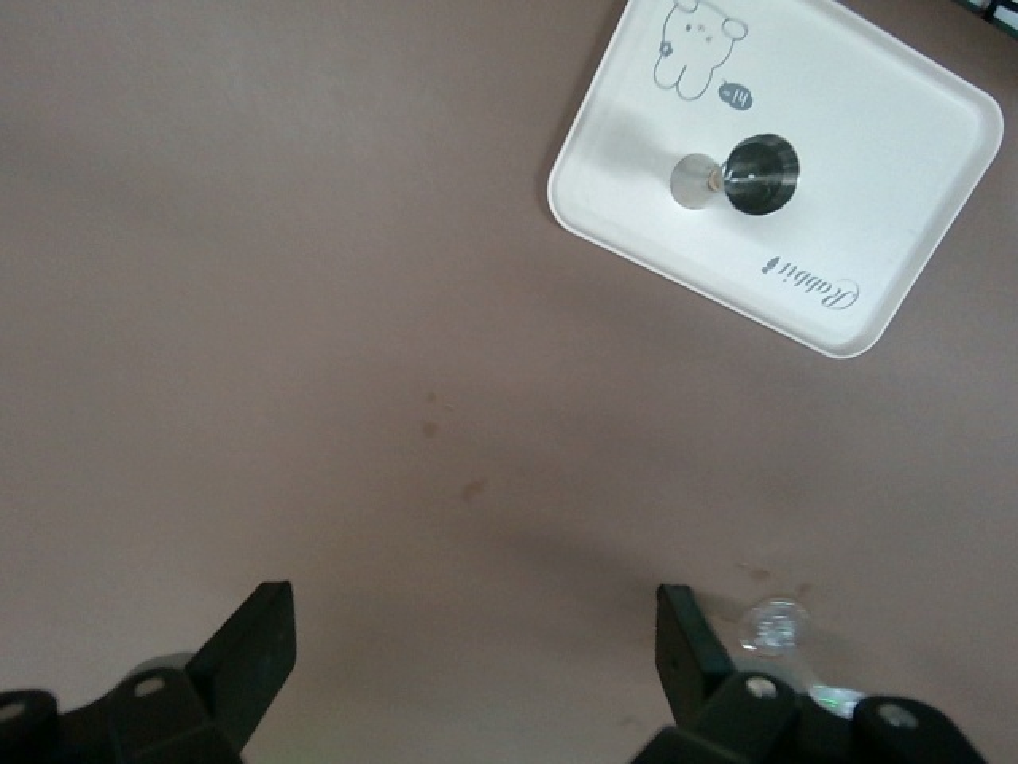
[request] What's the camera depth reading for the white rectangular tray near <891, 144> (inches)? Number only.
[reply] 18.7
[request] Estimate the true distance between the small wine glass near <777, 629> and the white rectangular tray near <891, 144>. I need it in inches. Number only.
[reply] 17.9
